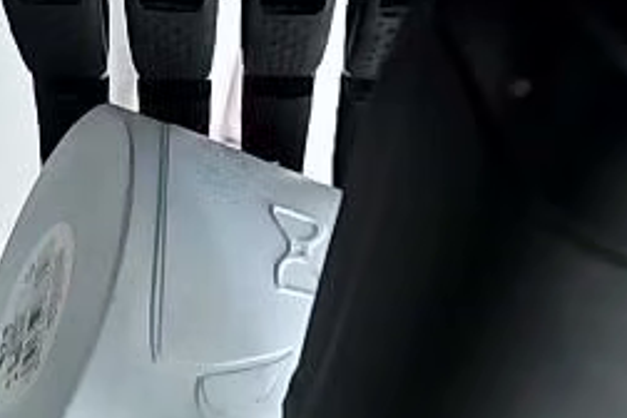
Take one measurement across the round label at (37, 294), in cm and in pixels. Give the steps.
Actual size ≈ 3.0 cm
Endpoints: (10, 405), (55, 224)
Size in pixels = √((55 - 10)² + (405 - 224)²) = 187 px
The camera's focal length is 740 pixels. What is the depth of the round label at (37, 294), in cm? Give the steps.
Distance from the camera = focal length × actual size / size in pixels = 740 × 3.0 / 187 = 11.9 cm
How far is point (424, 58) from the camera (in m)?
0.052
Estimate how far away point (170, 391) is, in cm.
10.6
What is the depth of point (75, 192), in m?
0.124
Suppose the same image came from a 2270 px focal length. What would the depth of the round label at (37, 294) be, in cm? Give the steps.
Distance from the camera = focal length × actual size / size in pixels = 2270 × 3.0 / 187 = 36.4 cm
